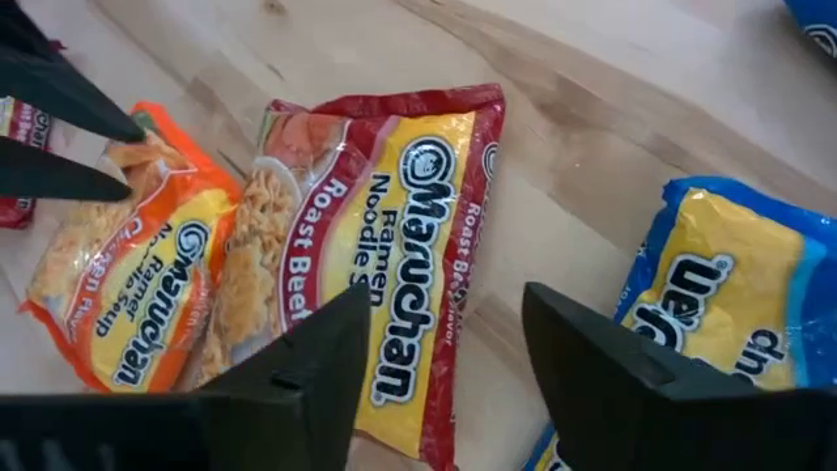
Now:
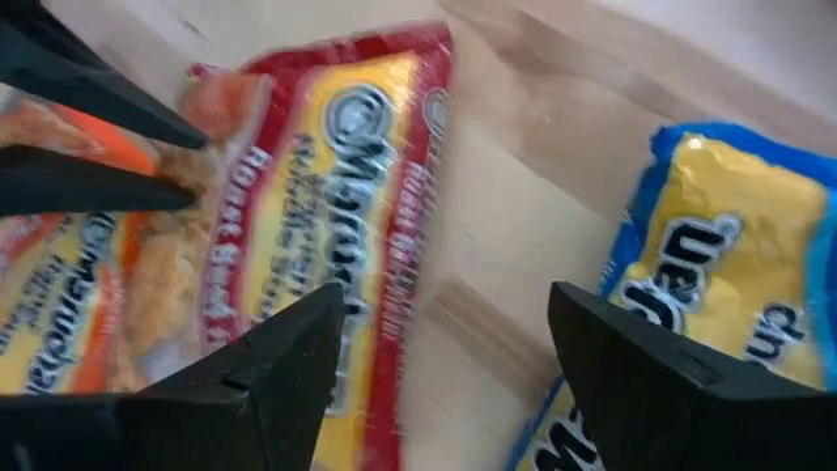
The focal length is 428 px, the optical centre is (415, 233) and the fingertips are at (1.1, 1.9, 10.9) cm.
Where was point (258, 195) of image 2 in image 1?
[334, 218]
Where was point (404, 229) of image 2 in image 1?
[463, 257]
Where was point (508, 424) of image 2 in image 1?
[533, 421]
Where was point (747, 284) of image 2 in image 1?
[739, 312]
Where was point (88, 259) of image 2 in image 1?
[183, 262]
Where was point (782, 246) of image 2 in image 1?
[768, 282]
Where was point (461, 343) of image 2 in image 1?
[495, 350]
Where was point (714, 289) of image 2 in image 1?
[712, 315]
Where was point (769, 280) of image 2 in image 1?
[757, 309]
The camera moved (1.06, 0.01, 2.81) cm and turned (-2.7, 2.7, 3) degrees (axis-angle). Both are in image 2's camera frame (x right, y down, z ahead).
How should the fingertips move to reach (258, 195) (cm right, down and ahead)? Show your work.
In image 1: (334, 218)
Lens distortion: small
With the camera's turn undone = (334, 218) rotated by (2.7, -2.7, -3) degrees = (311, 202)
Parallax in x = 311 − 258 = 53 px
Pixels from centre = 311 − 415 = -104 px
Depth = (focal length × move right − pixels from centre × move ahead) ÷ parallax = (428 × 1.06 − (-104) × 2.81) ÷ 53 = (453.68 − (-292.24)) ÷ 53 = 745.92 ÷ 53 = 14.1 cm
Right of the camera = (x − centre x) × depth ÷ focal length = (258 − 415) × 14.1 ÷ 428 = -5.2 cm
Down from the camera = (y − centre y) × depth ÷ focal length = (195 − 233) × 14.1 ÷ 428 = -1.3 cm
Offset = (right, down, depth) − fingertips = (-5.2, -1.3, 14.1) − (1.1, 1.9, 10.9) = (-6.3, -3.2, 3.2) cm
Between the fingers? no
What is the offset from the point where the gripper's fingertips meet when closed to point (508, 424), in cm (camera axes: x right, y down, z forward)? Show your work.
In image 1: (533, 421)
Lens distortion: small
With the camera's turn undone = (533, 421) rotated by (2.7, -2.7, -3) degrees = (518, 390)
Parallax in y = 390 − 424 = -34 px
Pixels from centre = 390 − 233 = 157 px
Depth = (focal length × move down − pixels from centre × move ahead) ÷ parallax = (428 × 0.01 − 157 × 2.81) ÷ (-34) = (4.28 − 441.17) ÷ (-34) = -436.89 ÷ (-34) = 12.8 cm
Right of the camera = (x − centre x) × depth ÷ focal length = (508 − 415) × 12.8 ÷ 428 = 2.8 cm
Down from the camera = (y − centre y) × depth ÷ focal length = (424 − 233) × 12.8 ÷ 428 = 5.7 cm
Offset = (right, down, depth) − fingertips = (2.8, 5.7, 12.8) − (1.1, 1.9, 10.9) = (1.7, 3.8, 1.9) cm
Between the fingers? no
